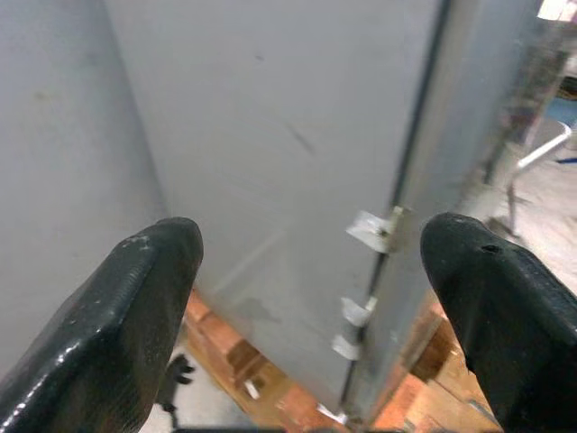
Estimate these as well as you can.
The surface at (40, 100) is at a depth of 47 centimeters.
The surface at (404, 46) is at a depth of 21 centimeters.
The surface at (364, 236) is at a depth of 32 centimeters.
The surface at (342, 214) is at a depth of 33 centimeters.
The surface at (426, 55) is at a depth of 21 centimeters.
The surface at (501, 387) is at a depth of 7 centimeters.
